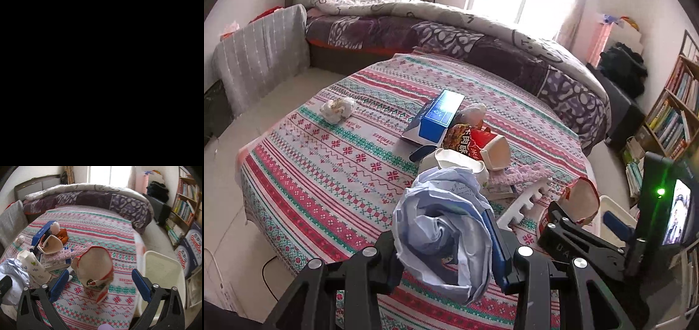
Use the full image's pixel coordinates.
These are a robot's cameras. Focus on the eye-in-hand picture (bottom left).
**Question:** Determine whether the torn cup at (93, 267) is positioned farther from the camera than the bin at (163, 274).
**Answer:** no

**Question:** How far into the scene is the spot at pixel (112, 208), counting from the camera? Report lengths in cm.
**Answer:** Depth: 49.1 centimetres.

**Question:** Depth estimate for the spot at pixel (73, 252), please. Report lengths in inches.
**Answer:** Approximately 7.3 inches.

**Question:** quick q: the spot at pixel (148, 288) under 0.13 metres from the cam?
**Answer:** yes

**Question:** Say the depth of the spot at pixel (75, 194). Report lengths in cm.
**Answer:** Roughly 50.2 centimetres from the viewpoint.

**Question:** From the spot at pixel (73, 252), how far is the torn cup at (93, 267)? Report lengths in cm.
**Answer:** Somewhere around 9.4 centimetres.

